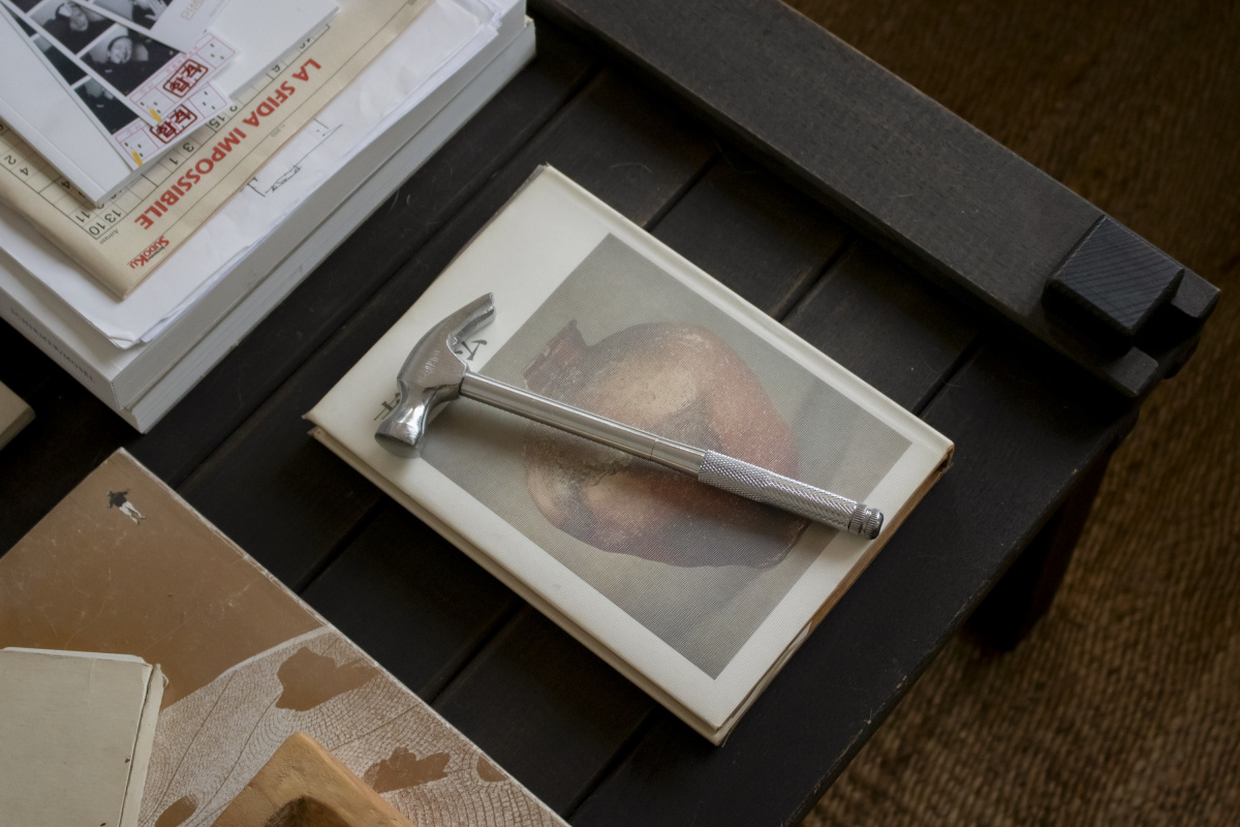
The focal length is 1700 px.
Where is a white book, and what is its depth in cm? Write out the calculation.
Position in the image: (625, 510)
Edge pixels: (422, 297), (838, 594)
Size in pixels = sqrt((838 - 422)^2 + (594 - 297)^2) = 511 px
Physical size: about 25.9 cm
Distance from the camera = focal length * physical size / size in pixels = 1700 * 25.9 / 511 = 86.2 cm
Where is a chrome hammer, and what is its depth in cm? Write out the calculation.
Position in the image: (706, 465)
Edge pixels: (401, 368), (880, 524)
Size in pixels = sqrt((880 - 401)^2 + (524 - 368)^2) = 504 px
Physical size: about 25.1 cm
Distance from the camera = focal length * physical size / size in pixels = 1700 * 25.1 / 504 = 84.7 cm
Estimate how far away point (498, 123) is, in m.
0.951
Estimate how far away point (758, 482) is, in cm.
83.5
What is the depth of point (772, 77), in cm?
92.9
